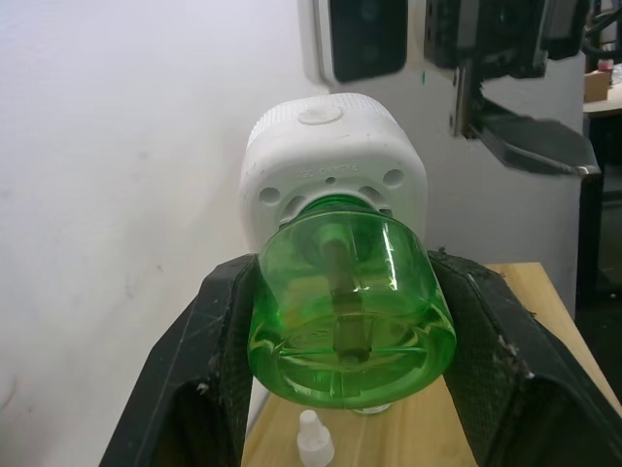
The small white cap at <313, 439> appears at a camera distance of 27.6 centimeters.
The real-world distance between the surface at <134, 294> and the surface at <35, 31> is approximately 15.0 centimeters.
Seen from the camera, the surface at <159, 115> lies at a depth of 27.1 centimeters.
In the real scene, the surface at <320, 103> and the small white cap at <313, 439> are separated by 24.8 centimeters, point to point.
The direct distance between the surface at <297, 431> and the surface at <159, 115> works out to 26.6 centimeters.
